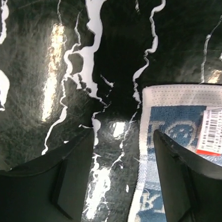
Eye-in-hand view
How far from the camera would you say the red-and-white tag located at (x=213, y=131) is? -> about 0.136 meters
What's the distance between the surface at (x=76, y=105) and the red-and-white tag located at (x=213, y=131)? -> about 0.101 meters
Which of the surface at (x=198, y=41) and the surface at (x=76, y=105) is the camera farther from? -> the surface at (x=76, y=105)
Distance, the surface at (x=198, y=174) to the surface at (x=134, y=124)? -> about 0.085 meters
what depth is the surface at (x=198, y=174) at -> about 0.066 meters
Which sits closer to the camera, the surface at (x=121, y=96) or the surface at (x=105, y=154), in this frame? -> the surface at (x=121, y=96)
